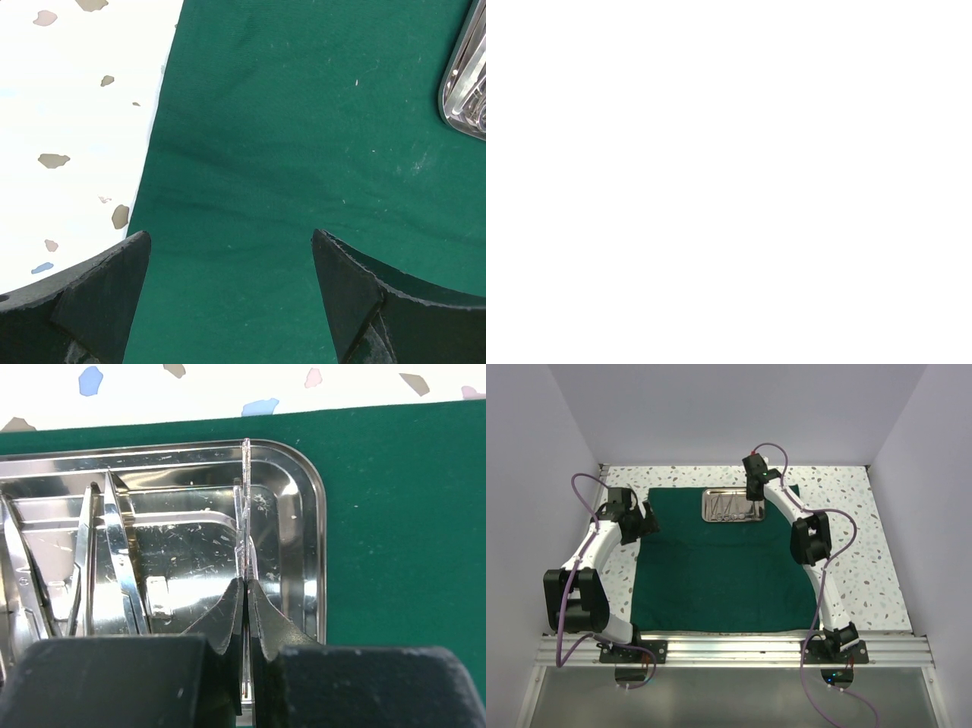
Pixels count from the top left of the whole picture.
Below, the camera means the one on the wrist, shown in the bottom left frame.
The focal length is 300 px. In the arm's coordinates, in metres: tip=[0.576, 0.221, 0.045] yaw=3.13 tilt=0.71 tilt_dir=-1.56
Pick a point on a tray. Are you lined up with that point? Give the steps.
Tray: pixel (315, 538)
Spot straight below the gripper: (247, 576)
Error right in the picture ≈ 0.037 m
Error up in the picture ≈ 0.022 m
Picture right, in the arm's axes = (cos(yaw), sin(yaw)) = (cos(3.13), sin(3.13)) = (-1.000, 0.012)
Picture up, in the arm's axes = (-sin(yaw), cos(yaw)) = (-0.012, -1.000)
Move = error right · picture right + error up · picture up = 0.037 · (-1.000, 0.012) + 0.022 · (-0.012, -1.000) = (-0.037, -0.022) m
New position = tip + move = (0.576, 0.221) + (-0.037, -0.022) = (0.539, 0.199) m
Distance to move = √((-0.037)² + (-0.022)²) = 0.043 m
Lined up (within 0.02 m)? 0.043 ≥ 0.02, so no
